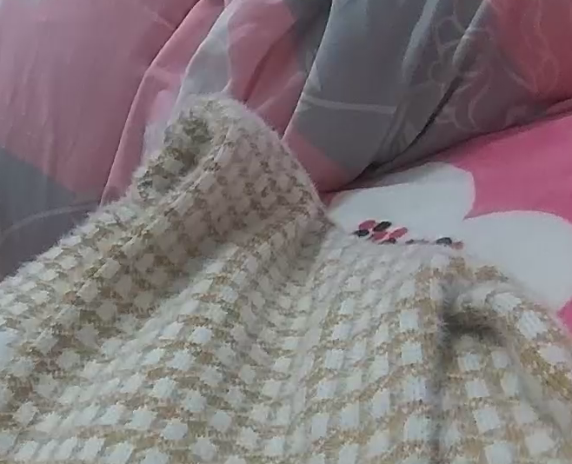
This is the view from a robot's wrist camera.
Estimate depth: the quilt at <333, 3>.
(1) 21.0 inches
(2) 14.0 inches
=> (2) 14.0 inches
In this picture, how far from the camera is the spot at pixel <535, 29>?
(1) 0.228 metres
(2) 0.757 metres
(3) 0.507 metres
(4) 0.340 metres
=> (4) 0.340 metres
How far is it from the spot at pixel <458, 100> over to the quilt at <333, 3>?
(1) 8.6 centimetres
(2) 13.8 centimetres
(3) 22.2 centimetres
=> (1) 8.6 centimetres
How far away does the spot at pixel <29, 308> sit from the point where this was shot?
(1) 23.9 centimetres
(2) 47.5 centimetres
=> (1) 23.9 centimetres
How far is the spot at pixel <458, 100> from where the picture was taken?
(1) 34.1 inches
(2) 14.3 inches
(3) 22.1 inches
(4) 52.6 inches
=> (2) 14.3 inches
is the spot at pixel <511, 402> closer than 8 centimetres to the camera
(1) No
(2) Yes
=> (1) No
